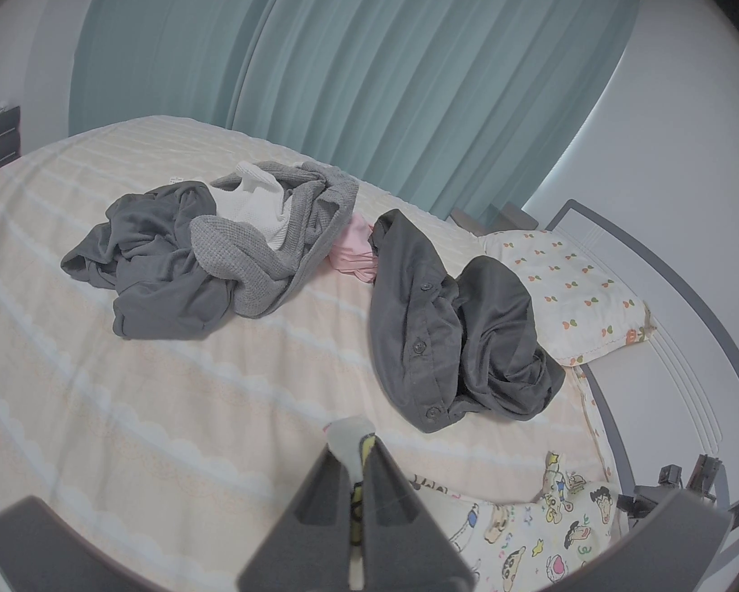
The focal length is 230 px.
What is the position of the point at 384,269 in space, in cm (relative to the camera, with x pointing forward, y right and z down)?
(30.3, 1.9, -3.4)

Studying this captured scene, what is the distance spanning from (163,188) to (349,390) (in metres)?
0.347

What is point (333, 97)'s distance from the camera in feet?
3.002

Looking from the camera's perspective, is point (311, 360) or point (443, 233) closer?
point (311, 360)

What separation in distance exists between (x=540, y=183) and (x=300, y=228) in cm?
151.9

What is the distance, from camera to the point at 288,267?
266mm

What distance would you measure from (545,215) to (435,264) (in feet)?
3.900

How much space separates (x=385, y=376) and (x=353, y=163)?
1169mm

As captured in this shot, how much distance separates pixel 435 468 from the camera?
19.7 cm

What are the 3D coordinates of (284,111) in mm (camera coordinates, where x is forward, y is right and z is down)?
(940, -401, -911)

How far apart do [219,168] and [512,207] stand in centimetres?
143.9

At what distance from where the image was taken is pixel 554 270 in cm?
70.3

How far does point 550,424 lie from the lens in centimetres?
33.0

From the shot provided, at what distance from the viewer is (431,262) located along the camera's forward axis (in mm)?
315

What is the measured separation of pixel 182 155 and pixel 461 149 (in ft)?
3.917

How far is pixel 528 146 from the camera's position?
105.7 centimetres

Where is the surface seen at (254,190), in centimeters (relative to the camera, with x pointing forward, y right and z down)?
(27.9, -15.1, -14.3)

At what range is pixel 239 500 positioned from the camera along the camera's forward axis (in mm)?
113

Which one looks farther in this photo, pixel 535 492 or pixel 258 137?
pixel 258 137

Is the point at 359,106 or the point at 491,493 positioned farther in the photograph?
the point at 359,106

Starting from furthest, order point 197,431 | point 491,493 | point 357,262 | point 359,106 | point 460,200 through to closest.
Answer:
point 460,200 > point 359,106 > point 357,262 > point 491,493 > point 197,431

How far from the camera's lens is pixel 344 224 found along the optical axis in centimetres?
29.9

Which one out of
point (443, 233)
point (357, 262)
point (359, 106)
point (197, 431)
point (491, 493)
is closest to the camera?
point (197, 431)
